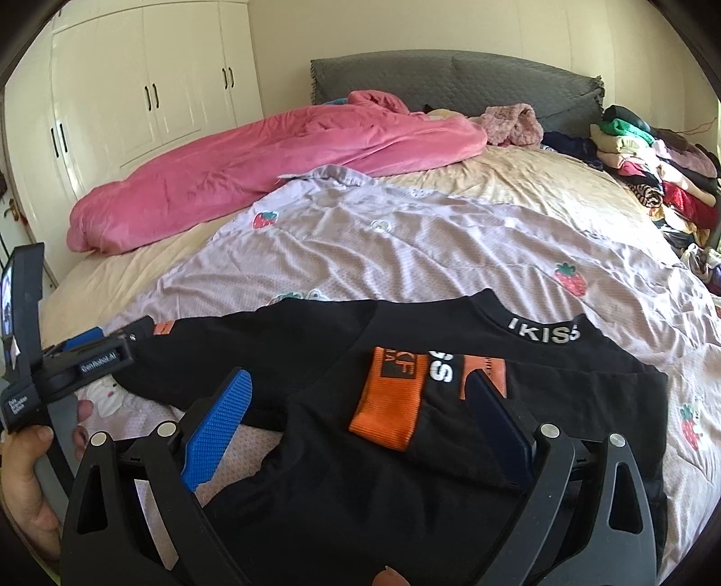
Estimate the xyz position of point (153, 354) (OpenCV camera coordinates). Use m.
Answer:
(-0.258, 0.072, 0.272)

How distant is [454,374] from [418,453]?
0.079 m

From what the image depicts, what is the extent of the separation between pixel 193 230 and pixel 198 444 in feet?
2.284

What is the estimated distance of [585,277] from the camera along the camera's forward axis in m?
0.308

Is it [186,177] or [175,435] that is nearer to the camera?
[175,435]

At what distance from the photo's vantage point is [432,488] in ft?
0.519

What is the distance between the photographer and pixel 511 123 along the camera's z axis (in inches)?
43.06

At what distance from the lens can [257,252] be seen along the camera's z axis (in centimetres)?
44.2

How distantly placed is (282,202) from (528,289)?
53.7 centimetres

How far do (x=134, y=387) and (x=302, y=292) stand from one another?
25.1cm

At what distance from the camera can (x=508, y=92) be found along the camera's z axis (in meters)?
1.216

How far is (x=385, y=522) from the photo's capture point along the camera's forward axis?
14.1cm

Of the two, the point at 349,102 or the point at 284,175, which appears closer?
the point at 284,175

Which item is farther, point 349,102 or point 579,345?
point 349,102

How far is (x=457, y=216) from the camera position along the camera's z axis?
456mm

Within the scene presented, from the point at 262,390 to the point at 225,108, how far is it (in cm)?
262.2

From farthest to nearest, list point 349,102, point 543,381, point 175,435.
point 349,102 > point 543,381 > point 175,435

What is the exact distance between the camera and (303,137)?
723 millimetres

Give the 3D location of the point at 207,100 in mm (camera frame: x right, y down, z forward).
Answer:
(-1270, -1649, 1626)

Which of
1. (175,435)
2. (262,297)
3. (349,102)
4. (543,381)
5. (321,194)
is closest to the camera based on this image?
(175,435)

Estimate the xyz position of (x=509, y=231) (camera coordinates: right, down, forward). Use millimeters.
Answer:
(249, -108, 398)

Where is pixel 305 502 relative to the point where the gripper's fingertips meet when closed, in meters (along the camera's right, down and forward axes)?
(-0.039, 0.108, 0.023)

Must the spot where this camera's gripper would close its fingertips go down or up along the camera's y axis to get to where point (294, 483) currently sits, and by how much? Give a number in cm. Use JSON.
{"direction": "down", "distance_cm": 10.0}

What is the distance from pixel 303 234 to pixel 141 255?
0.476m

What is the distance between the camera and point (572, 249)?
1.198 feet

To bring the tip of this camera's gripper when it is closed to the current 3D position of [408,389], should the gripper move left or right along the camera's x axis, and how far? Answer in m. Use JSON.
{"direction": "right", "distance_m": 0.041}

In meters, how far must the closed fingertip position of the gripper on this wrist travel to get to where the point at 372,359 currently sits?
0.119
